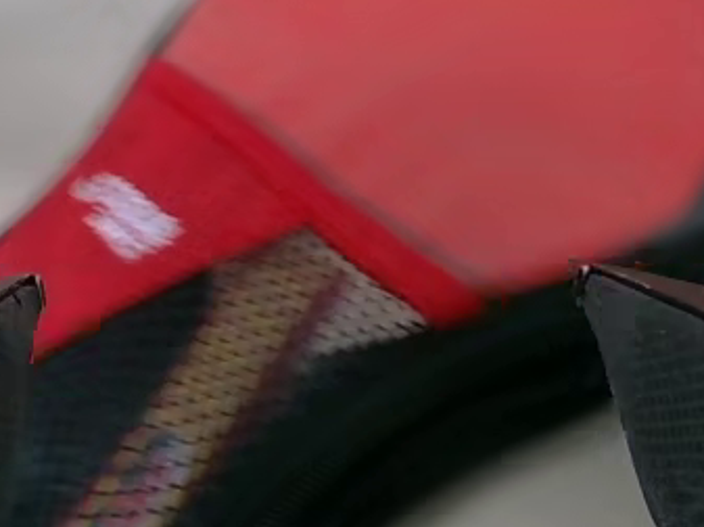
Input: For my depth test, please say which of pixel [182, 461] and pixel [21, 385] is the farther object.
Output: pixel [182, 461]
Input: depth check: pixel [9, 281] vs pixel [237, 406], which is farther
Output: pixel [237, 406]
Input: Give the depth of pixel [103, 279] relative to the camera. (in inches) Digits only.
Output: 7.9
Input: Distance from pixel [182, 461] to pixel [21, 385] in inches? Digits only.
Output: 3.6
